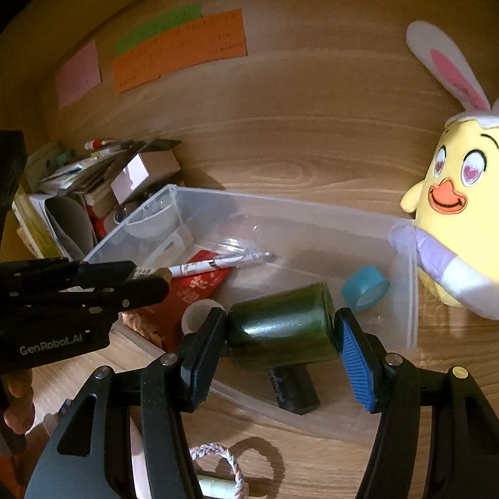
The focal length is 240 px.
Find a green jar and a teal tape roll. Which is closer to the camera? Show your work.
Green jar: pixel (288, 328), depth ≈ 10.6 cm
Teal tape roll: pixel (367, 286), depth ≈ 17.5 cm
Depths: 10.6 < 17.5
Answer: green jar
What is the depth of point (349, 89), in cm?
19.6
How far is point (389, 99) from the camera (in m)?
0.19
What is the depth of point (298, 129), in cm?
24.1
